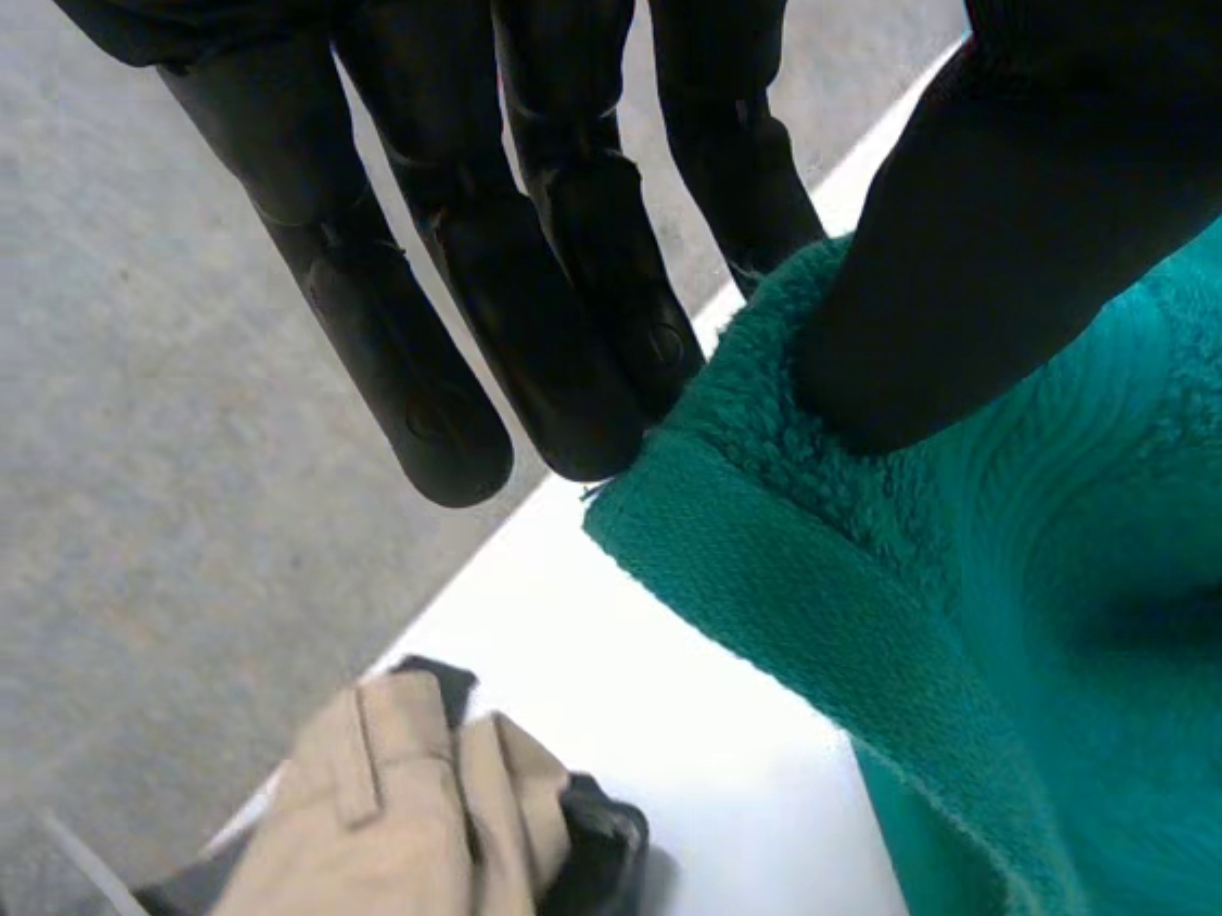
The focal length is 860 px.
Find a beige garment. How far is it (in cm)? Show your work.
Location: (406, 849)
Opposite edges: (255, 837), (567, 837)
Apparent size = 567 − 255 = 312 px
Actual size ≈ 11.0 cm
Depth = focal length × actual size / apparent size = 860 × 11.0 / 312 = 30.3 cm
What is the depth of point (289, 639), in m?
0.651
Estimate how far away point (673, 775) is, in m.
0.372
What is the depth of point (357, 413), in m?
0.657
